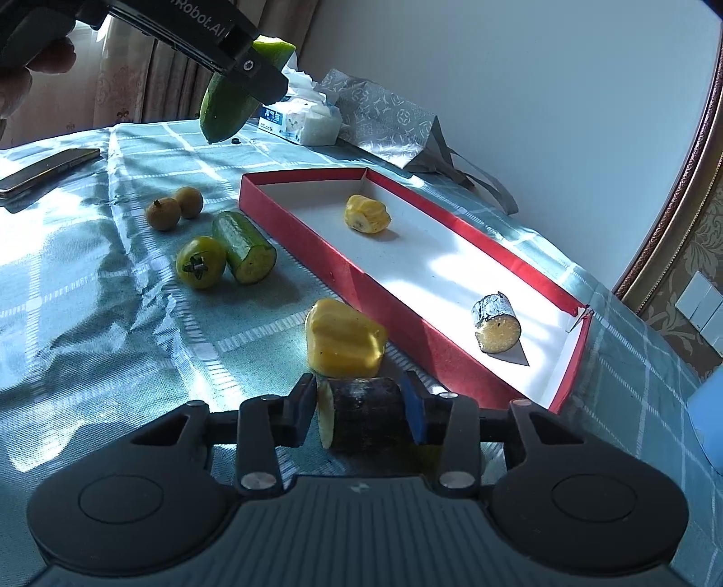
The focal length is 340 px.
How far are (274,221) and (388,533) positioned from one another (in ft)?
0.832

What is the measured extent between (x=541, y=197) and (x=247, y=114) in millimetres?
699

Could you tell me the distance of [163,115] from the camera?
0.805 m

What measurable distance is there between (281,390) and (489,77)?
0.838 meters

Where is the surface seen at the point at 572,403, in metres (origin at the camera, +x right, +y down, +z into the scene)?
(0.173, 0.083, 0.225)

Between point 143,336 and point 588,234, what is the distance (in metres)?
0.776

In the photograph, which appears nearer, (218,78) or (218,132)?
(218,78)

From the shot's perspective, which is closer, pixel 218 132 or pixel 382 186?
pixel 218 132

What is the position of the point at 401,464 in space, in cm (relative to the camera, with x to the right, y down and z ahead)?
(1.9, 7.2, 13.6)

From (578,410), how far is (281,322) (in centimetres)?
23.7

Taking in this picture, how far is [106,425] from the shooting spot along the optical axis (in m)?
0.117

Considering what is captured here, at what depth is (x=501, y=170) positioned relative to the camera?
70.6 cm

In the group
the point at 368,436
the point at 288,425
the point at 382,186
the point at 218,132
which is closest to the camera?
the point at 288,425

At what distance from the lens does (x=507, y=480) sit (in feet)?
0.175

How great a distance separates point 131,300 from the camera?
6.98 inches

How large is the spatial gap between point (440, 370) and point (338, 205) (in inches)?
8.91

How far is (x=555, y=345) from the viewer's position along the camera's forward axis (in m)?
0.274

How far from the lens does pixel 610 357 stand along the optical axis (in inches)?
11.85

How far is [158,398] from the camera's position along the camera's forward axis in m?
0.139

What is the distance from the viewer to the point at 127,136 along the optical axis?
0.393 meters

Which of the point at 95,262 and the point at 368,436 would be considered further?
the point at 95,262

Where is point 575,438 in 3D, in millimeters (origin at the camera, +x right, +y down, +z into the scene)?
(53, 34, 65)

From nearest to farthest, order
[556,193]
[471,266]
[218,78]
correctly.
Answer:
1. [218,78]
2. [471,266]
3. [556,193]
